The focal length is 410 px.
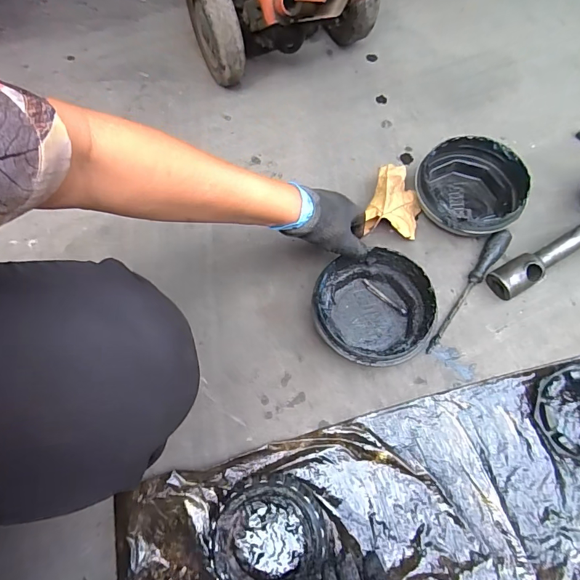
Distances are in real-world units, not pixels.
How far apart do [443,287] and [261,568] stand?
1.465 feet

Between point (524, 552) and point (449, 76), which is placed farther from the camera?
point (449, 76)

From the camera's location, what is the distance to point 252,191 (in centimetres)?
40.9

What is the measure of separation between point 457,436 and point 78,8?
1.093 m

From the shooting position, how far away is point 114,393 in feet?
0.704

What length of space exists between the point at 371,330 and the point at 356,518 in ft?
0.790

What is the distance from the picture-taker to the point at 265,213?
425 mm

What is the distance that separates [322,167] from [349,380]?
36.8 cm

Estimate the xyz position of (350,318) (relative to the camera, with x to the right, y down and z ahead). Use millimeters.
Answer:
(89, 41, 599)

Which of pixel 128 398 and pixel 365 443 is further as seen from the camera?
pixel 365 443

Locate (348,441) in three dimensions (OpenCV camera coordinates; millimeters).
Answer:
(75, 197, 526)

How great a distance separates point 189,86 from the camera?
0.783m

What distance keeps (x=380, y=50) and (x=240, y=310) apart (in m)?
0.595

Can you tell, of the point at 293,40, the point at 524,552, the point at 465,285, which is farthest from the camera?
the point at 293,40

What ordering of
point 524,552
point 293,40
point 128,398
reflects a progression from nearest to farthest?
point 128,398, point 524,552, point 293,40

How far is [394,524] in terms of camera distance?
0.495 m

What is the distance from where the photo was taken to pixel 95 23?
0.848m

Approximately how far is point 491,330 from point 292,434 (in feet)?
1.059

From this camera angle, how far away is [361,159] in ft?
2.321

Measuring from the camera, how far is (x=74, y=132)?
0.309m

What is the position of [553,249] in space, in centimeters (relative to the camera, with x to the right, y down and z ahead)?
(37.7, -5.9, 58.1)

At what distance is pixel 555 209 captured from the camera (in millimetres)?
667

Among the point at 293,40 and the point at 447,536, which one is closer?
the point at 447,536
